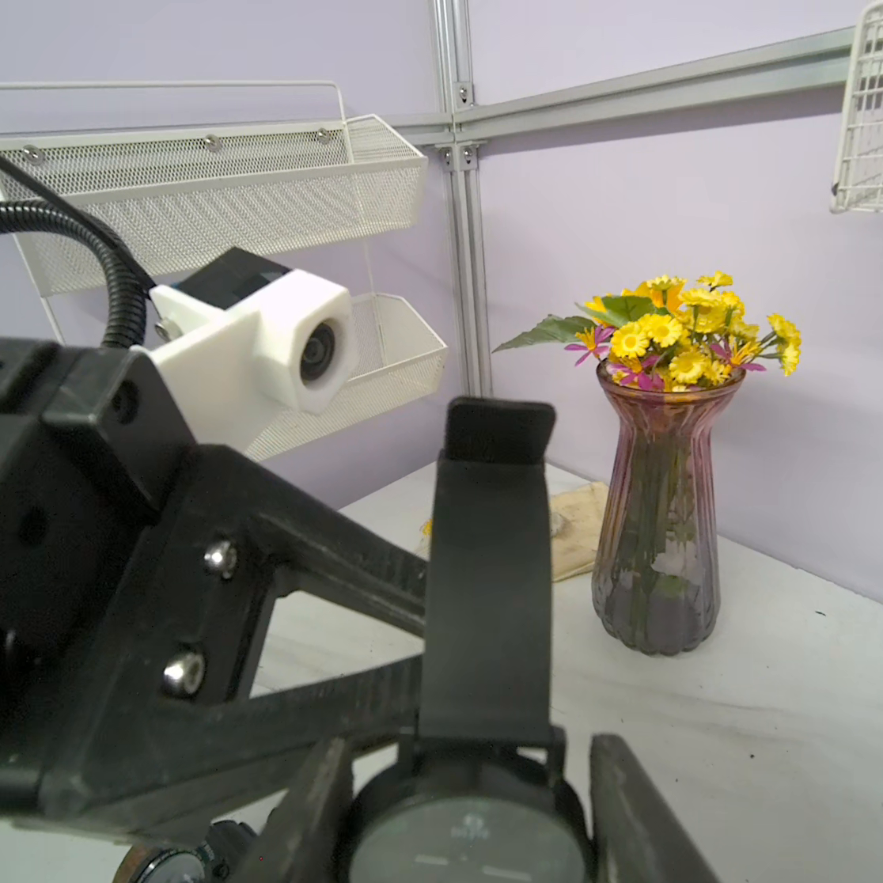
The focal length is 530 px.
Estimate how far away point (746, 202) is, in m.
0.464
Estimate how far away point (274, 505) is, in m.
0.112
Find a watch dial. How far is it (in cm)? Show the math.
Location: (467, 872)
Edge pixels: (349, 871), (585, 871)
Apparent size = 585 - 349 = 236 px
Real size ≈ 3.6 cm
Distance from the camera = focal length · real size / apparent size = 530 · 3.6 / 236 = 8.1 cm
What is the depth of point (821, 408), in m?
0.465
